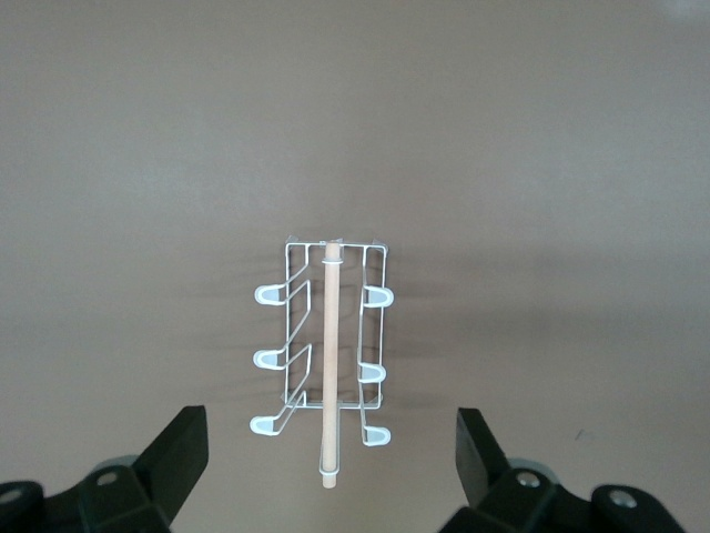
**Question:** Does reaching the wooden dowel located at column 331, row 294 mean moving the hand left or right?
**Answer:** Left!

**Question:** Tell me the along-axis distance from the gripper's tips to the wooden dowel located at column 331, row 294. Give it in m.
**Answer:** About 0.245 meters.

